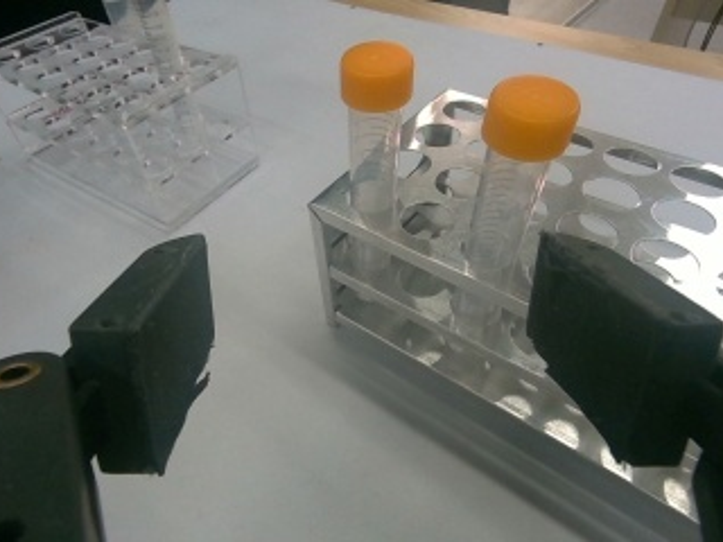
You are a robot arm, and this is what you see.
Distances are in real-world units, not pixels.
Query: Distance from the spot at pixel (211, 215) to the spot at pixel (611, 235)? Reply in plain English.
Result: It's about 21.2 cm.
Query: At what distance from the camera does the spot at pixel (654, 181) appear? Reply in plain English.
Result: 17.9 cm, roughly.
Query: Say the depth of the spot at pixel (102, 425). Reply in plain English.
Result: 7.0 cm from the camera.
